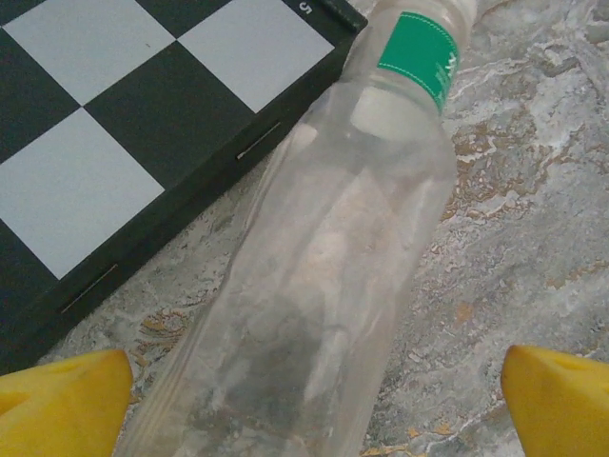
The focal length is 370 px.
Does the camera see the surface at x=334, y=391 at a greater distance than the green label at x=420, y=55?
no

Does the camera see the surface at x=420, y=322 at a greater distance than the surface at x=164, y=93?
yes

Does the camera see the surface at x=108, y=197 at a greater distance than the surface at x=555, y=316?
no

